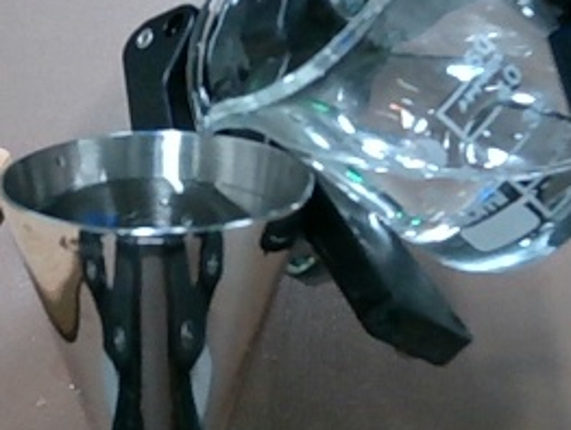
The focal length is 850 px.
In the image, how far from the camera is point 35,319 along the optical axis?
0.254 m

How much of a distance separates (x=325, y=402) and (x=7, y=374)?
0.093 metres

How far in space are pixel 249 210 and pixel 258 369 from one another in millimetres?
120

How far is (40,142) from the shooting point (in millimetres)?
327

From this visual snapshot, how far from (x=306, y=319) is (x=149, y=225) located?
14.1 centimetres

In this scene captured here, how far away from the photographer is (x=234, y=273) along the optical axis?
0.385 feet

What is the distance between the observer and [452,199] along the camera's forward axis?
0.165 meters

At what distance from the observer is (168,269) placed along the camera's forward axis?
11.2 cm

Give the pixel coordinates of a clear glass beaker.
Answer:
[384, 73]

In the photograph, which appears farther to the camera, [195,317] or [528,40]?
[528,40]

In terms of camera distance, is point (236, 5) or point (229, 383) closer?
point (229, 383)

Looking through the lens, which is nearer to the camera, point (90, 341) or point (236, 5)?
point (90, 341)

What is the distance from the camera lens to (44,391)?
234 mm

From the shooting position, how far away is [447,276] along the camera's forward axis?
12.43 inches

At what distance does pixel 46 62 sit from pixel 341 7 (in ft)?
0.795

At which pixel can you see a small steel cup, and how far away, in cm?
[149, 258], 11.1 cm

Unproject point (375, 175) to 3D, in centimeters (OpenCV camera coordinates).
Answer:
(1.7, -0.8, 16.6)

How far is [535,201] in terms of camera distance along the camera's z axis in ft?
0.539

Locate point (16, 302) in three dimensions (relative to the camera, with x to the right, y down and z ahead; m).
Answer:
(-0.084, 0.027, 0.258)
